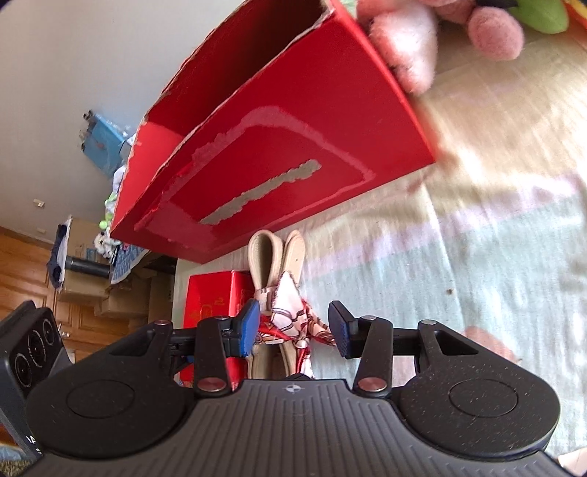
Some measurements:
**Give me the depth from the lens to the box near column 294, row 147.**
Somewhere near 14.1 cm.

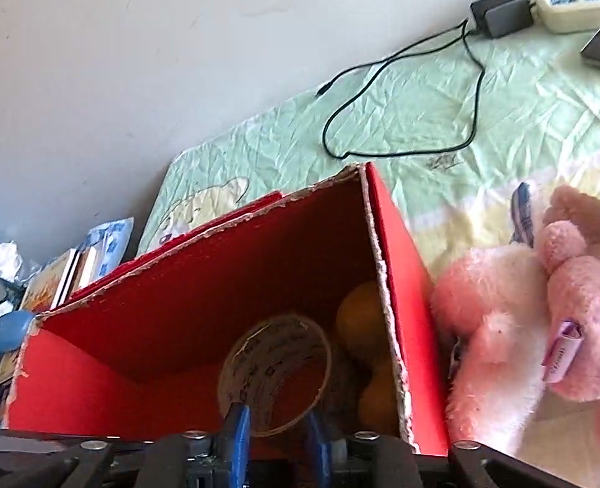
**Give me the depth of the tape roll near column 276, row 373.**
Somewhere near 29.3 cm.

